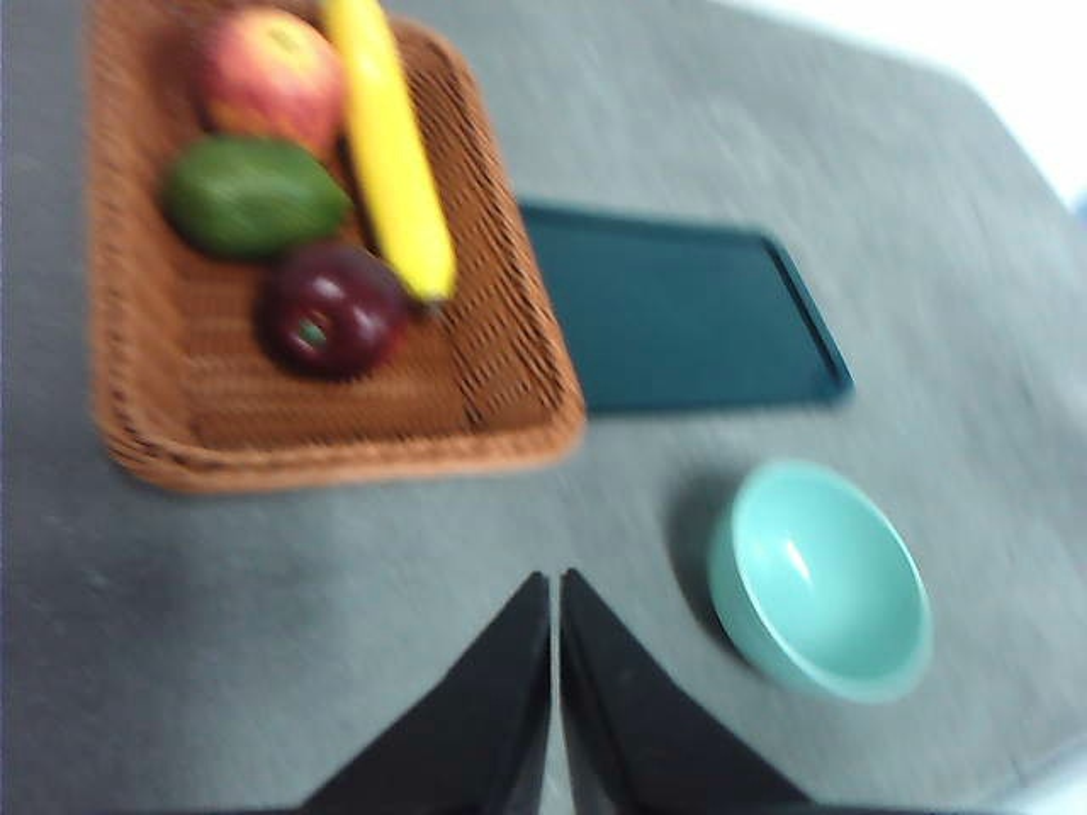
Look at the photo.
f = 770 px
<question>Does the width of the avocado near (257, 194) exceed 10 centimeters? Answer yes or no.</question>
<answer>No.</answer>
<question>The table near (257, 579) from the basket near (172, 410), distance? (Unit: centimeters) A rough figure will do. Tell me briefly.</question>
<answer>Straight-line distance, the table near (257, 579) to the basket near (172, 410): 8 centimeters.</answer>
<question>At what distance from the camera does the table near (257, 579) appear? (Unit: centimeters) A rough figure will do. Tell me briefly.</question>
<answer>Relative to the camera, the table near (257, 579) sits at a depth of 32 centimeters.</answer>
